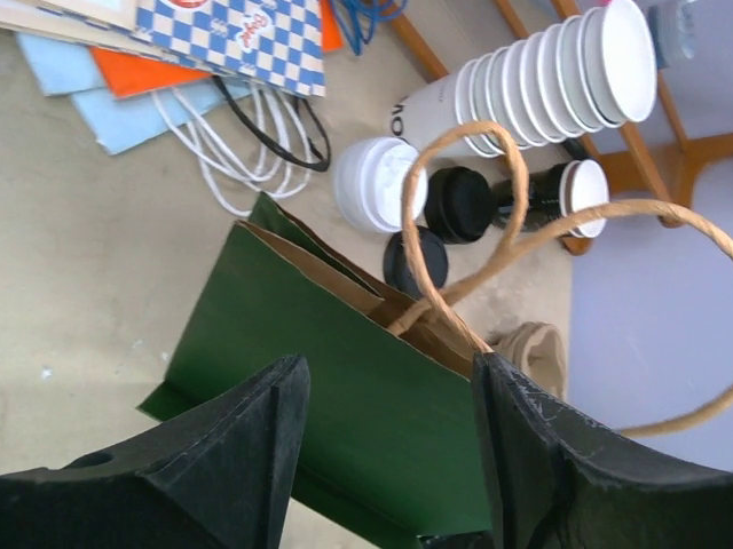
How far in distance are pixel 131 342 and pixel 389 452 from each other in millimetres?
216

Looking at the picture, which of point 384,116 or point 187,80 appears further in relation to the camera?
point 384,116

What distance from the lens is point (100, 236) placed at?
351 mm

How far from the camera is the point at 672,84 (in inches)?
24.60

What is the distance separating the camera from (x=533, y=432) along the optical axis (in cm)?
8.2

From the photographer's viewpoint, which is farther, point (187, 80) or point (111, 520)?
point (187, 80)

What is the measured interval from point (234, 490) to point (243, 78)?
35.3 centimetres

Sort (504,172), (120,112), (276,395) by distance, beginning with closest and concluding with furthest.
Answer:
(276,395) < (120,112) < (504,172)

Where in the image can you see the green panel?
(302,343)

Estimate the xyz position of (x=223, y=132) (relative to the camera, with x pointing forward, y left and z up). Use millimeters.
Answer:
(402, 111, 113)

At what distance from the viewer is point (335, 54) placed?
0.470m

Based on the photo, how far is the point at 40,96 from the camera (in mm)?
329

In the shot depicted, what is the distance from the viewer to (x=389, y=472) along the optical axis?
266mm

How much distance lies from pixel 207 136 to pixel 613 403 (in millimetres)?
697

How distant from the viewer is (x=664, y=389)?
684 millimetres

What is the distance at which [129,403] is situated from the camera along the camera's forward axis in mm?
365

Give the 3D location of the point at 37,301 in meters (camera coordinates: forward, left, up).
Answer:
(0.331, 0.206, -0.017)

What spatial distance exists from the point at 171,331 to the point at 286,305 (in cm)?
21.9
